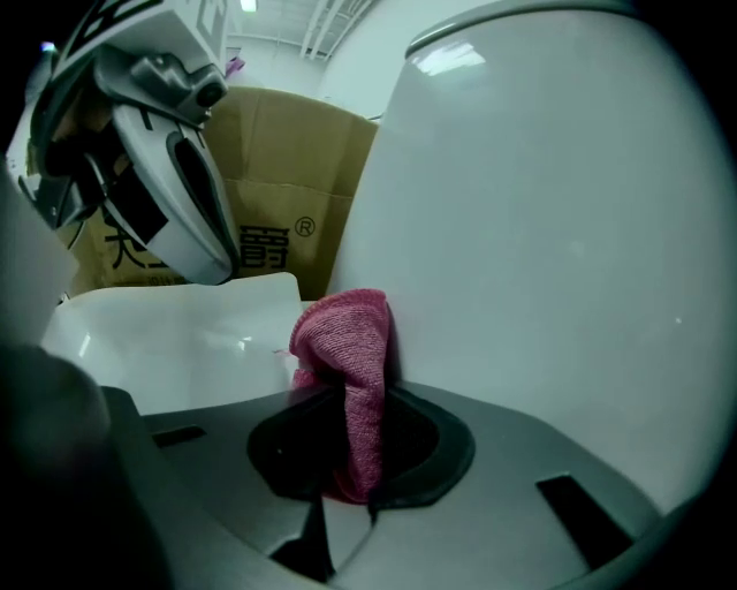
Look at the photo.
Of the spot at pixel x=294, y=240 and the pink cloth at x=347, y=347, is the latter farther from the camera? True or false?
Answer:
False.
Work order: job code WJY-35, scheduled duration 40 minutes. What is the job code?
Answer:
WJY-35
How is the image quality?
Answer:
Slightly soft, with dark fisheye edges
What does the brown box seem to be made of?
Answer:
It seems to be made of cardboard.
Along the viewing direction, how far away is the spot at pixel x=295, y=211, in cm? Answer in a sentence.
Answer:
The depth of the spot at pixel x=295, y=211 is 25.5 cm.
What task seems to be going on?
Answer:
Wiping a white fixture with a cloth
Find the depth of the spot at pixel x=349, y=193. [cm] Answer in a sentence.
Answer:
In this image, the depth of the spot at pixel x=349, y=193 is roughly 26.9 cm.
